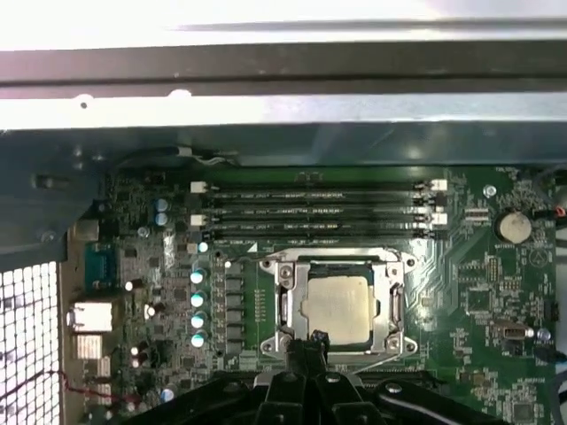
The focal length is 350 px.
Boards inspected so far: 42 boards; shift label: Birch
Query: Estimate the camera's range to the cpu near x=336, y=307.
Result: 224 mm
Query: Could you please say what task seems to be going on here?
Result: Working on a computer motherboard
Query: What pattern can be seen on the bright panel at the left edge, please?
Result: A grid of small openings
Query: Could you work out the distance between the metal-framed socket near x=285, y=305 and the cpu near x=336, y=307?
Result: 32 mm
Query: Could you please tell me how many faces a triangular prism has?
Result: A triangular prism has five faces.
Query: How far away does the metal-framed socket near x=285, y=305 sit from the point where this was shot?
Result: 227 mm
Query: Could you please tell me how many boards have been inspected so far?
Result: 42 boards
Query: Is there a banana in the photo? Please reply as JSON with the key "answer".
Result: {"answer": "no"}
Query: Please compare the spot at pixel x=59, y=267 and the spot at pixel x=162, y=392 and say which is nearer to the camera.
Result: the spot at pixel x=59, y=267
